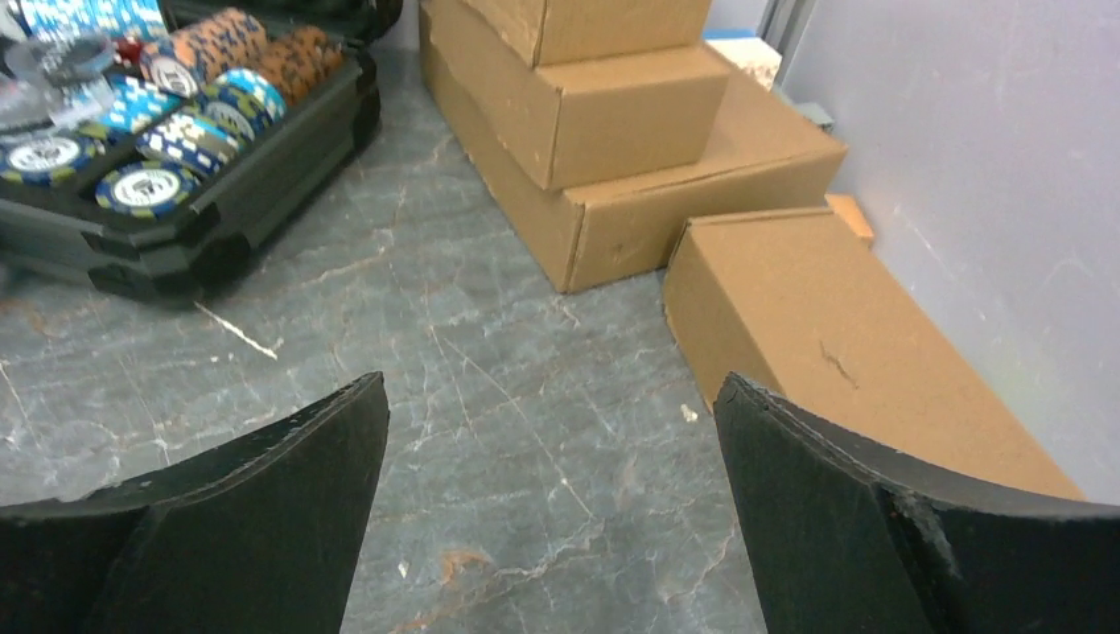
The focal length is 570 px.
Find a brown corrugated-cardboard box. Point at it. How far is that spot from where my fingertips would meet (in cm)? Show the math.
Where the fingertips would meet: at (551, 383), depth ≈ 15.0 cm
Brown corrugated-cardboard box: at (600, 119), depth ≈ 25.8 cm
Ahead = object depth − fingertip depth = 25.8 − 15.0 = 10.8 cm
Right of the fingertips ≈ 2.1 cm
Down from the fingertips ≈ -10.7 cm
Distance = √(ahead² + right² + down²) = √(10.8² + 2.1² + (-10.7)²) = 15.3 cm
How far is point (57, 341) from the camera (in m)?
0.266
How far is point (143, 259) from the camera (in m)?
0.244
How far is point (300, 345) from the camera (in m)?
0.278
